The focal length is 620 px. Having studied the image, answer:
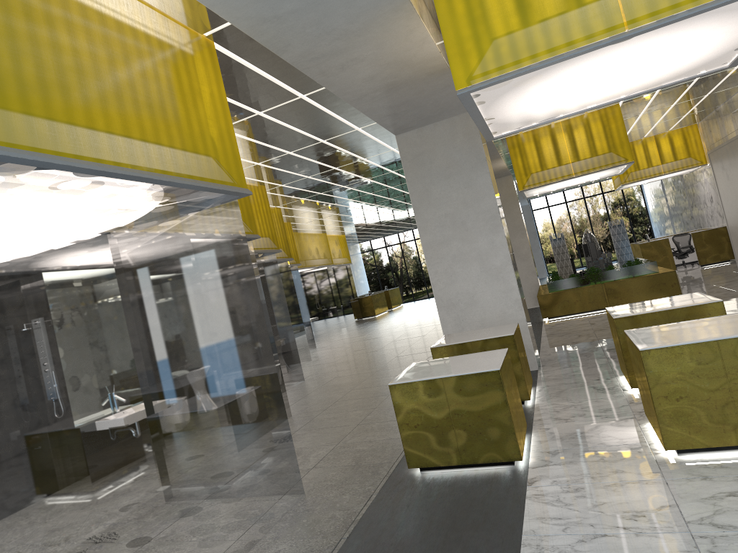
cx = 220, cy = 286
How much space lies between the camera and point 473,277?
498 inches

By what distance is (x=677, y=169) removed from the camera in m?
26.0

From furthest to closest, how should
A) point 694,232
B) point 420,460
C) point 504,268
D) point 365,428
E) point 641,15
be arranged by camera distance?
point 694,232 → point 504,268 → point 365,428 → point 420,460 → point 641,15

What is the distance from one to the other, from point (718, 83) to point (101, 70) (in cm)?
2047

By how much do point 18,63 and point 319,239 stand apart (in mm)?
32574

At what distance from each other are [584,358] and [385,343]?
11148mm

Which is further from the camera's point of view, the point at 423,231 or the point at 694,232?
the point at 694,232

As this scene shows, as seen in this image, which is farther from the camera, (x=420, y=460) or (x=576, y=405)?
(x=576, y=405)

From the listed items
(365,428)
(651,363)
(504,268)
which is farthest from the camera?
(504,268)

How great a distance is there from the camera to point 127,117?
588 centimetres

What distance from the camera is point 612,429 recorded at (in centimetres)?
759

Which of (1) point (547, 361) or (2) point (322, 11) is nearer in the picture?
(2) point (322, 11)

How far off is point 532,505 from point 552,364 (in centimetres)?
750

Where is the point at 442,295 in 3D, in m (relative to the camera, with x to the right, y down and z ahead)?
(4.69, 0.21, 12.96)

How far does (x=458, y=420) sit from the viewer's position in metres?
7.19

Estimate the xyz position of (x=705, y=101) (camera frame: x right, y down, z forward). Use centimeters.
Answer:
(1637, -621, 2067)

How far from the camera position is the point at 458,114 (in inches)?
493

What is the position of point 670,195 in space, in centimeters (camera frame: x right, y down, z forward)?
(2545, -510, 3467)

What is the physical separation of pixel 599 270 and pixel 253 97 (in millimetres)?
14592

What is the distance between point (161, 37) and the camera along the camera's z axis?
269 inches

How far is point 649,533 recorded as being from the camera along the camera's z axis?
16.0 ft

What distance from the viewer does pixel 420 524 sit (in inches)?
237

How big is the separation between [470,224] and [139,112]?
29.0 feet
